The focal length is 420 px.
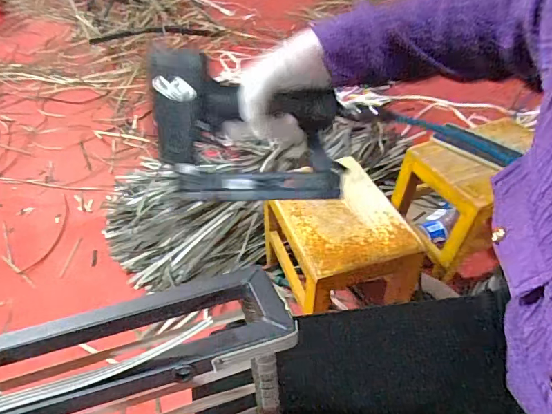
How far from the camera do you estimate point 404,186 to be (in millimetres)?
970

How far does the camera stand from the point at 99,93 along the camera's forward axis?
167.0cm

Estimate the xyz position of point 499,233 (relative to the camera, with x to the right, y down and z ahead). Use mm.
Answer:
(164, 20, 330)

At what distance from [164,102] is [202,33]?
70.25 inches

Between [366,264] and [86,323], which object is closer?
[86,323]

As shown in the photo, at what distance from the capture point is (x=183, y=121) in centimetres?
41.0

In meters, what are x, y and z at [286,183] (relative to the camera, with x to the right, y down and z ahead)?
(0.010, -0.026, 0.470)

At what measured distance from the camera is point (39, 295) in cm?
94.3

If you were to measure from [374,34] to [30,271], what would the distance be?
38.50 inches

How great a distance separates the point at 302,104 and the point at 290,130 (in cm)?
2.9

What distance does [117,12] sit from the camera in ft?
7.422

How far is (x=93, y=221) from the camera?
1.118 metres

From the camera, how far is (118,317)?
0.223 m

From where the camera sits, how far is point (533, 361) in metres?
0.301

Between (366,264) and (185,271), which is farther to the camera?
(185,271)

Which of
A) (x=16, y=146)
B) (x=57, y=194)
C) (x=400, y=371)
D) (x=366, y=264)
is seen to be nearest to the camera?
(x=400, y=371)

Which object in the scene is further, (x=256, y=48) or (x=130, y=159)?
(x=256, y=48)

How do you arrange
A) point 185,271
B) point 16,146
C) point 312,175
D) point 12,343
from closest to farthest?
point 12,343 → point 312,175 → point 185,271 → point 16,146

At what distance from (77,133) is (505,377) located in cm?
147.3

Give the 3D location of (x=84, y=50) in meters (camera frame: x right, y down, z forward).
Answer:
(-0.920, -0.753, 1.934)

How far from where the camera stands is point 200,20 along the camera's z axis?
2127mm

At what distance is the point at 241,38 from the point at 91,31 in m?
0.826

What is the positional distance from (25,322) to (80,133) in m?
0.803
